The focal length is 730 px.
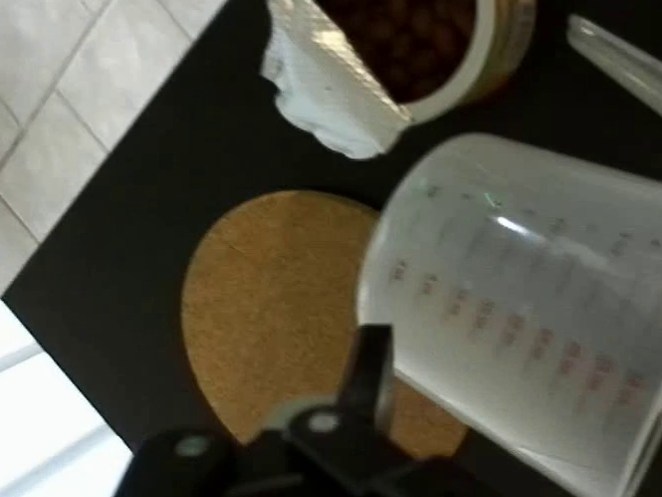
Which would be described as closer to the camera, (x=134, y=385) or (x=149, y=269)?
(x=149, y=269)

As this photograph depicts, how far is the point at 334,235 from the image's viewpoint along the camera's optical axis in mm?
386

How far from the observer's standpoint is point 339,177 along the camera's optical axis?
1.247 ft

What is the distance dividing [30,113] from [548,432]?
1.521 meters

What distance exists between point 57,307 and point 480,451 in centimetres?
29.6

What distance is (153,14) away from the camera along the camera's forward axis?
4.428 ft

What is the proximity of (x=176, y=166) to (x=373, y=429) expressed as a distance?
33.6 centimetres

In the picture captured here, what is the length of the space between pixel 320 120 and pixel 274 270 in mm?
129

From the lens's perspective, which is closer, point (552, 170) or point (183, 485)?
point (183, 485)

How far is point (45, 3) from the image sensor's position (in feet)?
4.769

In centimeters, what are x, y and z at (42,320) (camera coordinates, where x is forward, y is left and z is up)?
(52.7, 19.0, -4.9)

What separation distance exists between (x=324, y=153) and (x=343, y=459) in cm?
28.6

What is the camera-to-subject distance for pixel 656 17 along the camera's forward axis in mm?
285

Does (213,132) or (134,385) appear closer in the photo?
(213,132)

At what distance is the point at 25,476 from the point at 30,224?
71.8 cm

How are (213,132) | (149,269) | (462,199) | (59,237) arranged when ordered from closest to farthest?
(462,199), (213,132), (149,269), (59,237)

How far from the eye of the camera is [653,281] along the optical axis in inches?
8.36

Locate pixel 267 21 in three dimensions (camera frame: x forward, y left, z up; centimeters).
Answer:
(37.5, 3.0, 11.2)

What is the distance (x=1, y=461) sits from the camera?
1.101 meters

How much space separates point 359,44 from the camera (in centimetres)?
31.3

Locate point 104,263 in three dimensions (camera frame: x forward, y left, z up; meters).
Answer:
(0.481, 0.138, -0.010)

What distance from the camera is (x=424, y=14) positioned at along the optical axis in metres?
0.299

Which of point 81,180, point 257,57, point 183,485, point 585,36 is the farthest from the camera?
point 81,180
